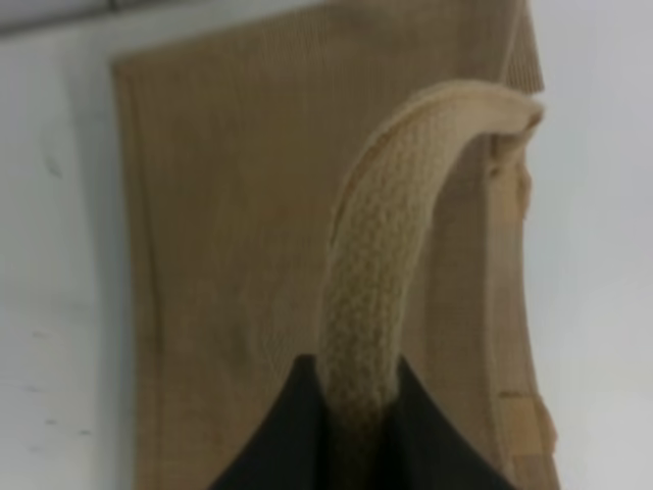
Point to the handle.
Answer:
(378, 255)

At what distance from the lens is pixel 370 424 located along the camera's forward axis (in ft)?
0.28

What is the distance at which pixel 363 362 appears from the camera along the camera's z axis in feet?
0.28
